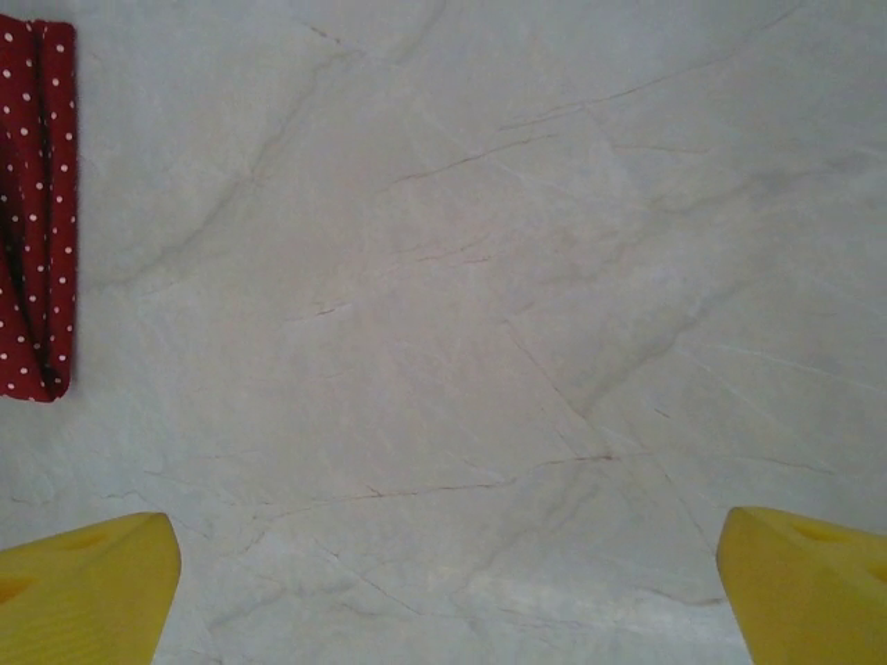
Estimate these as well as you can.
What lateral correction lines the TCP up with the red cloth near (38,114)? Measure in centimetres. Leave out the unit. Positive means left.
22.2
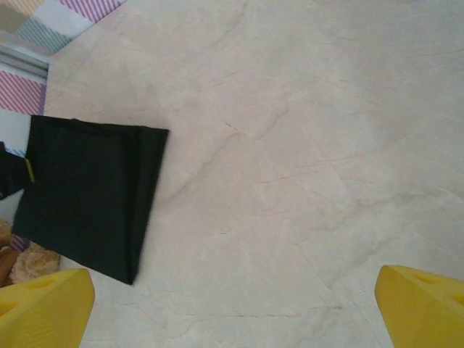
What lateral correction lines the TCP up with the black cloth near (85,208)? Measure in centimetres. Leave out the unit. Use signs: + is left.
20.7
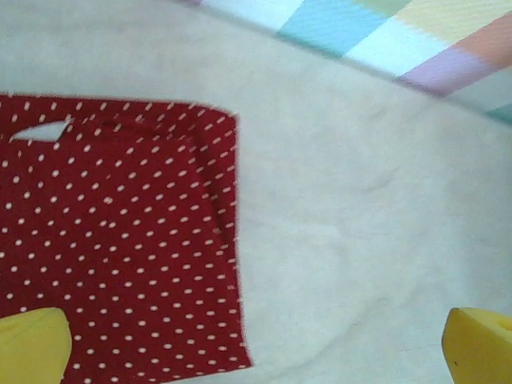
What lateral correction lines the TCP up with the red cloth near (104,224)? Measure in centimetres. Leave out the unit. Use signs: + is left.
10.3
